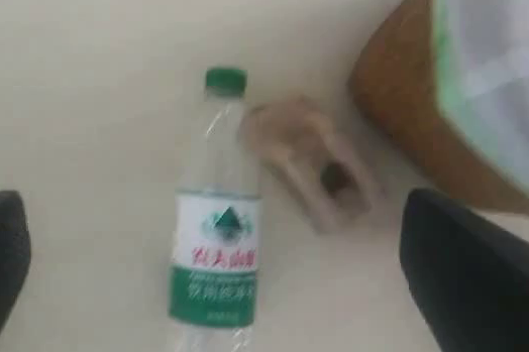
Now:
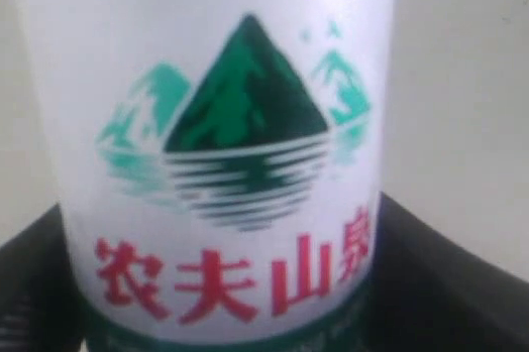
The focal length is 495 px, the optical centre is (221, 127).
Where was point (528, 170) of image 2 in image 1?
hidden
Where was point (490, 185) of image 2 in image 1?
hidden
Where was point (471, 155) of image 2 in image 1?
hidden
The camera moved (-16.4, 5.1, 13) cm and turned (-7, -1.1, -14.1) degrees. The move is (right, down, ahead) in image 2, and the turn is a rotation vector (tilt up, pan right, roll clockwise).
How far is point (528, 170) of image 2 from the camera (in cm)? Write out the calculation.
Match in image 1: hidden, so can't triangulate
Depth by eye ≈ 27.3 cm
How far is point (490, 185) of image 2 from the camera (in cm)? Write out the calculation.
Match in image 1: hidden, so can't triangulate
Depth by eye ≈ 27.2 cm
